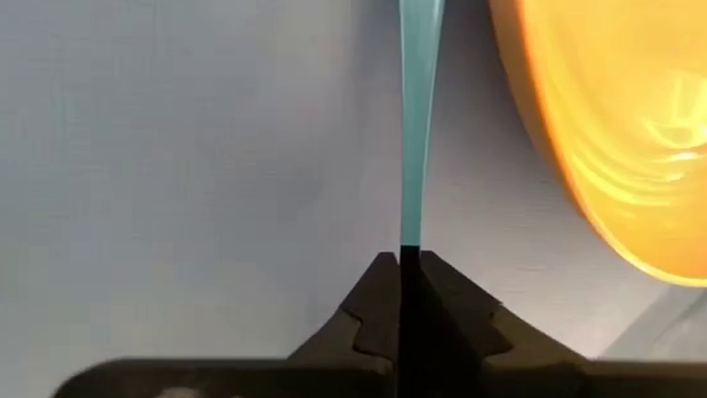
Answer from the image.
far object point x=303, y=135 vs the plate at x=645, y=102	the plate at x=645, y=102
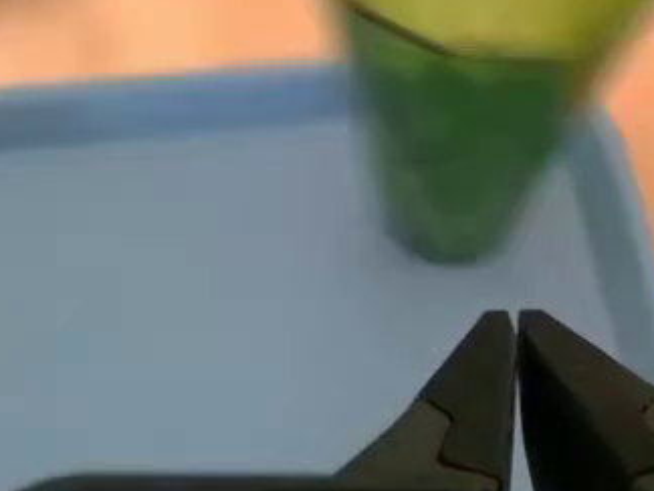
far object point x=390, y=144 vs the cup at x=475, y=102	point x=390, y=144
